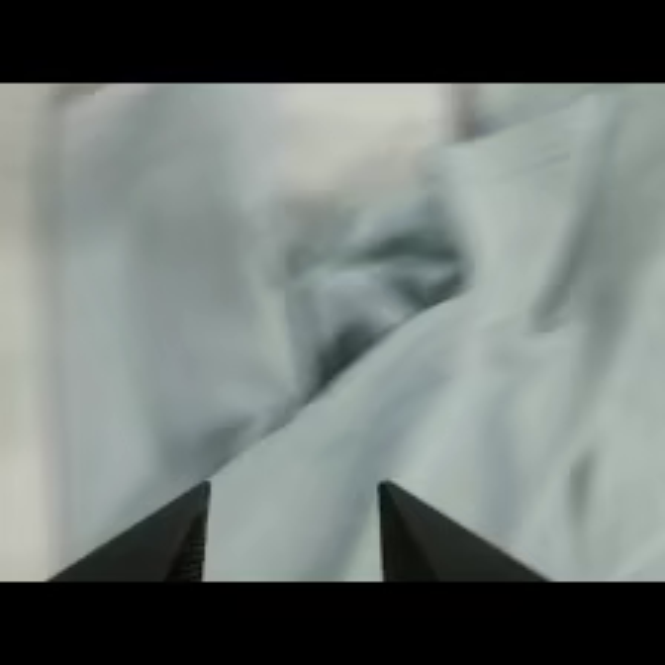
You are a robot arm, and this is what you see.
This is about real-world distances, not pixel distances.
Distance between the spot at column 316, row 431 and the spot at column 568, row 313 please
144 millimeters
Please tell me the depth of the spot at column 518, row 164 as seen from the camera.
346 millimeters
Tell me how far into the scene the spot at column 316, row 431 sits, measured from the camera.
314 millimeters
